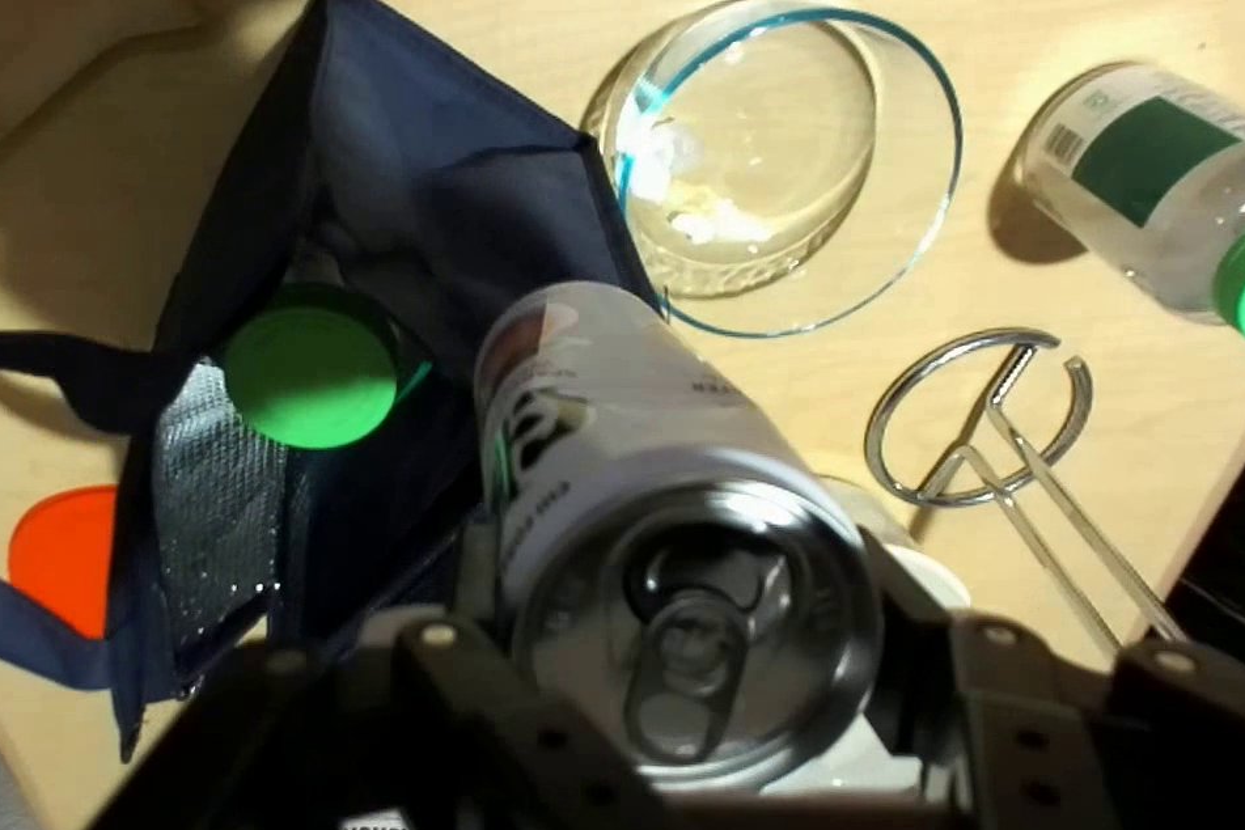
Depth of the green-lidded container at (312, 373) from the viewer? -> Approx. 0.324 m.
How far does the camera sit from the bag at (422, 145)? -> Approx. 0.397 m.
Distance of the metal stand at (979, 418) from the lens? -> Approx. 0.608 m.
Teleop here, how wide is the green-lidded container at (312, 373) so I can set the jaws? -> Approx. 0.062 m.
